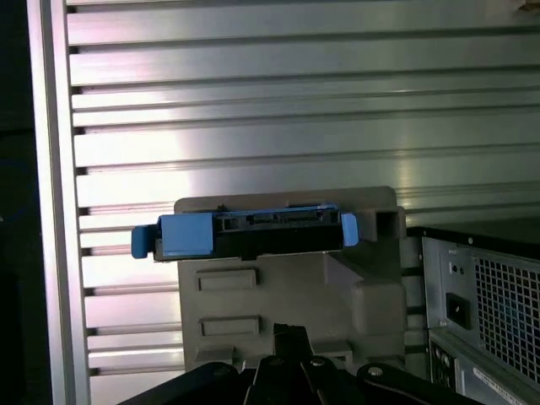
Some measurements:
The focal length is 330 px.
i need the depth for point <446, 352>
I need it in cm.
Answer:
29.3
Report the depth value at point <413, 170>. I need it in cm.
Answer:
33.2
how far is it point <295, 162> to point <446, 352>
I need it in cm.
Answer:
22.0
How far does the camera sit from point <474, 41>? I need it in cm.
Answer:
33.2
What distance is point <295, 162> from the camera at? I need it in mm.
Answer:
328
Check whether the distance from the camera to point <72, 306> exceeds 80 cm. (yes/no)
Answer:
No
